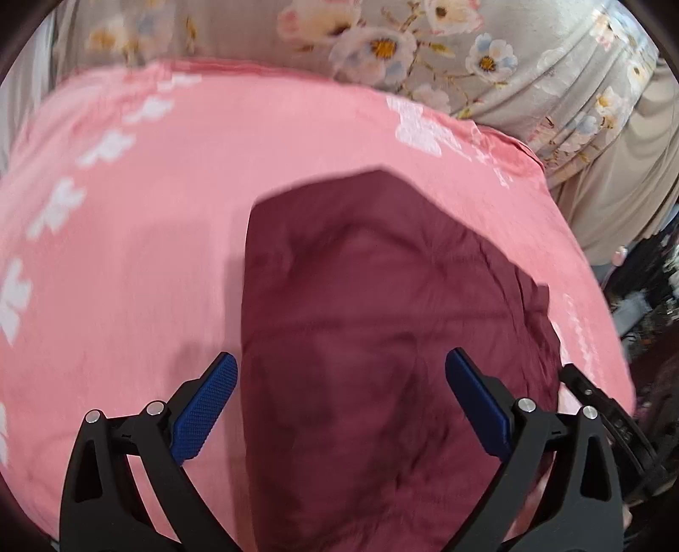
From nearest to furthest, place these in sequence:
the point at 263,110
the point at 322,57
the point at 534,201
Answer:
the point at 263,110, the point at 322,57, the point at 534,201

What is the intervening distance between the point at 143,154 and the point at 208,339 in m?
0.329

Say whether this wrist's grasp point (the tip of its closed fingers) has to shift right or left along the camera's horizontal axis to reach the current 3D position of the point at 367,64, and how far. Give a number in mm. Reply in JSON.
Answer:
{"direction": "right", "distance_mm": 74}

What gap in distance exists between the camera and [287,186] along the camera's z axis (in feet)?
1.040

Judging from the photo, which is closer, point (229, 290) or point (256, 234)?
point (256, 234)

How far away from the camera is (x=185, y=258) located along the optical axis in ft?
0.742

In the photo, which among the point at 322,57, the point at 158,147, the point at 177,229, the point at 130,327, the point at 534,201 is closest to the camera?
the point at 130,327

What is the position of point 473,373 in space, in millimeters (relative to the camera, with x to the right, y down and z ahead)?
(53, 38, 87)

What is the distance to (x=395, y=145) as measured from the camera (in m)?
0.453

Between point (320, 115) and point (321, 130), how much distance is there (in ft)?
0.215

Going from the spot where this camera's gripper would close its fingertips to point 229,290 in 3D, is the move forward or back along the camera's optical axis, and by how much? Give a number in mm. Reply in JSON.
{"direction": "forward", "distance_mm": 91}

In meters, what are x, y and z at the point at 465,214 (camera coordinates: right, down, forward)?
(0.209, -0.102, 0.385)

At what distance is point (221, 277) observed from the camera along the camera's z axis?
8.91 inches

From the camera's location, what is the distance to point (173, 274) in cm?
21.4

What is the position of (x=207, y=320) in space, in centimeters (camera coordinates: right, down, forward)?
(-11.2, 3.7, 20.1)

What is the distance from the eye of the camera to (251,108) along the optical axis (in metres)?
0.413

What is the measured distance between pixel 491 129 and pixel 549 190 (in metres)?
0.358

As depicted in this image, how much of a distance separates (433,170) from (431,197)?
0.313ft

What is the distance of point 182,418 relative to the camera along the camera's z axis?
61mm

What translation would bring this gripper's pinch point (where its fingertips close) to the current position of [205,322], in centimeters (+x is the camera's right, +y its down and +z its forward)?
(-11.3, 0.5, 6.9)

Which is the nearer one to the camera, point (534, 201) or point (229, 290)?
point (229, 290)

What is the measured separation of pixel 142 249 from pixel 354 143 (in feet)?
1.211

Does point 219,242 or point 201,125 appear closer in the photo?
point 219,242

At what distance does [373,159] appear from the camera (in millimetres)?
401

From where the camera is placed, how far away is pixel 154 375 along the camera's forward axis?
163 mm

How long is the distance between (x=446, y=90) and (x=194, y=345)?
81.4 cm

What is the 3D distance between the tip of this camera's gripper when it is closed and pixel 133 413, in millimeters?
182
